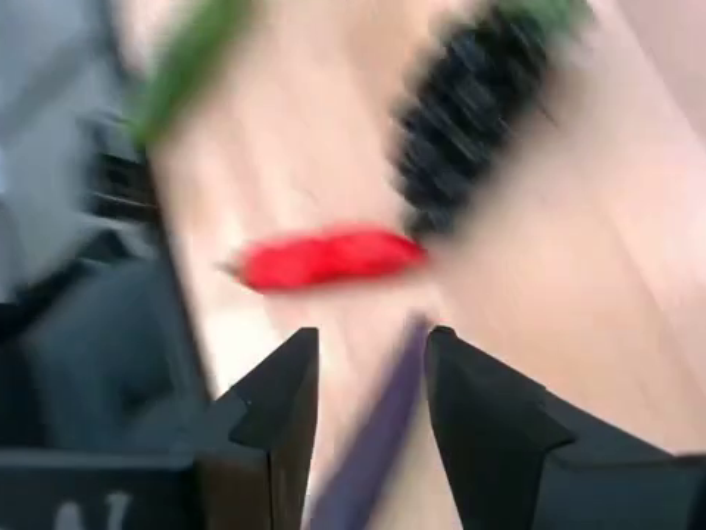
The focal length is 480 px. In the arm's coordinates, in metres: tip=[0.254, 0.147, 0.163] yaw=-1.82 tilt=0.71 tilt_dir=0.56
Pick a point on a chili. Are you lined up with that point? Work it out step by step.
Chili: at (327, 258)
Going straight down, the gripper lands at: (521, 327)
Offset right in the image ≈ -0.104 m
Offset up in the image ≈ 0.041 m
Image right, in the arm's axes = (cos(yaw), sin(yaw)) = (cos(-1.82), sin(-1.82)) = (-0.247, -0.969)
Image up, in the arm's axes = (-sin(yaw), cos(yaw)) = (0.969, -0.247)
Move = offset right × image right + offset up × image up = -0.104 × (-0.247, -0.969) + 0.041 × (0.969, -0.247) = (0.065, 0.091) m
New position = tip + move = (0.254, 0.147) + (0.065, 0.091) = (0.319, 0.238) m
Distance to move = √(0.065² + 0.091²) = 0.112 m
Lined up (within 0.02 m)? 0.112 ≥ 0.02, so no
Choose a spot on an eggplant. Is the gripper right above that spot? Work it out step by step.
Eggplant: at (377, 427)
Going straight down, the gripper lands at: (521, 327)
Offset right in the image ≈ -0.077 m
Offset up in the image ≈ -0.058 m
Image right, in the arm's axes = (cos(yaw), sin(yaw)) = (cos(-1.82), sin(-1.82)) = (-0.247, -0.969)
Image up, in the arm's axes = (-sin(yaw), cos(yaw)) = (0.969, -0.247)
Move = offset right × image right + offset up × image up = -0.077 × (-0.247, -0.969) + (-0.058) × (0.969, -0.247) = (-0.037, 0.089) m
New position = tip + move = (0.254, 0.147) + (-0.037, 0.089) = (0.217, 0.236) m
Distance to move = √((-0.037)² + 0.089²) = 0.096 m
Lined up (within 0.02 m)? 0.096 ≥ 0.02, so no
